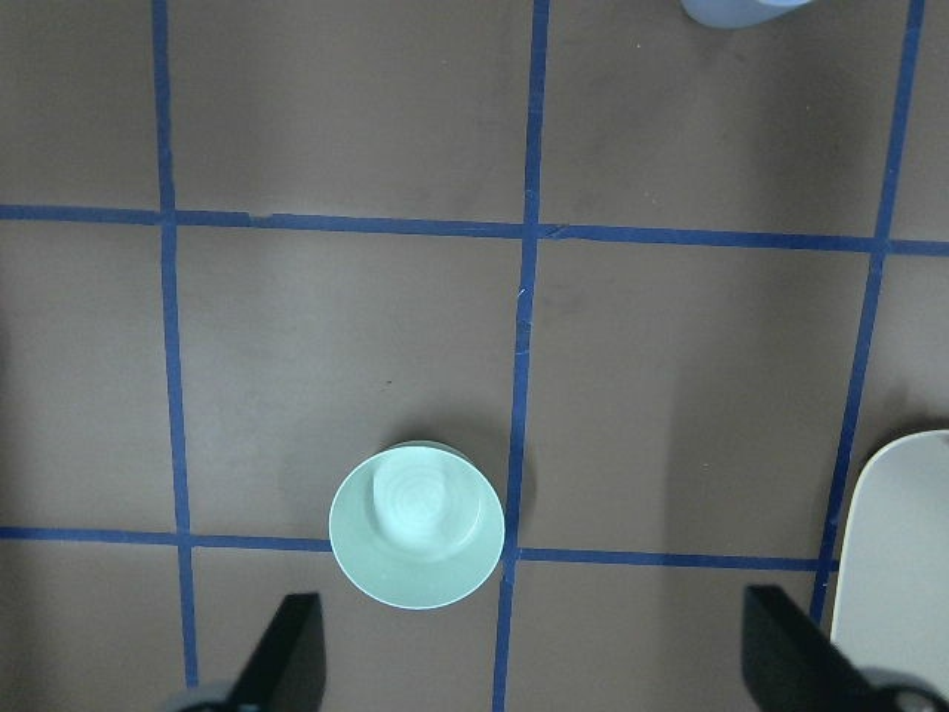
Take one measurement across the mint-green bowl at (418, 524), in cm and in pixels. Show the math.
True size ≈ 11.8 cm
Edge pixels: (379, 452), (454, 602)
Apparent size = √((454 − 379)² + (602 − 452)²) = 168 px
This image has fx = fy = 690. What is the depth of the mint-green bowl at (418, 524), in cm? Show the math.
Distance from the camera = focal length × true size ÷ apparent size = 690 × 11.8 ÷ 168 = 48.5 cm
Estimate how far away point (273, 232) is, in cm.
46.7
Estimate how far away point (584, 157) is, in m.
0.45
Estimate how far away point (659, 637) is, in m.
0.53
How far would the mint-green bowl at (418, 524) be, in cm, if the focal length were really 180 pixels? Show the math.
Distance from the camera = focal length × true size ÷ apparent size = 180 × 11.8 ÷ 168 = 12.6 cm
